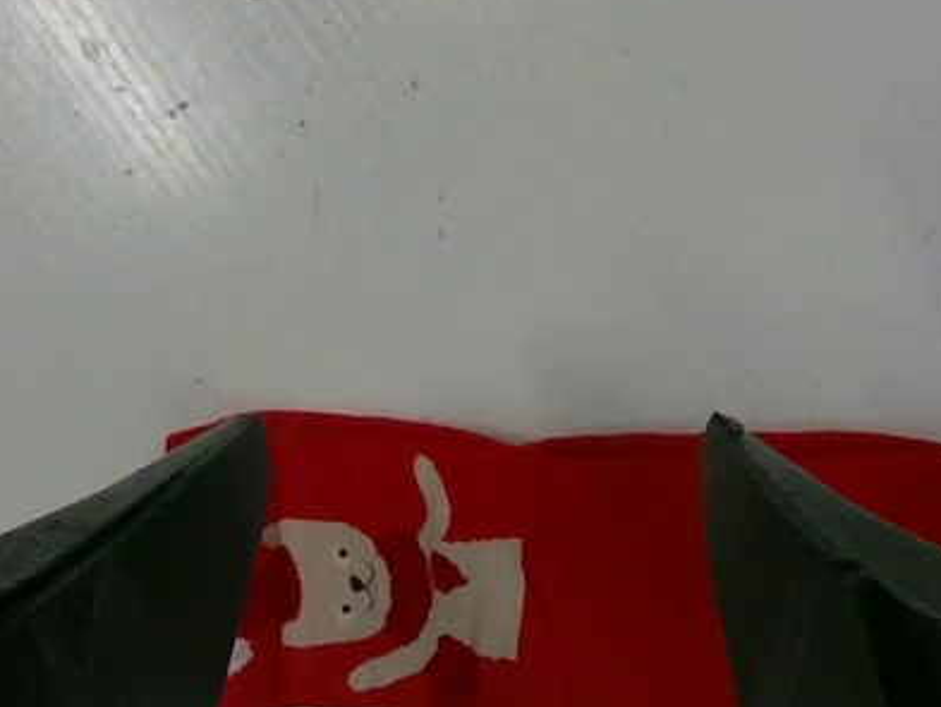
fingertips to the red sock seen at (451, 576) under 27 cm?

Yes.

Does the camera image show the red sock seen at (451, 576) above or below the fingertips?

Below.

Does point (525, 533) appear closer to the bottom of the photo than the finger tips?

Yes.

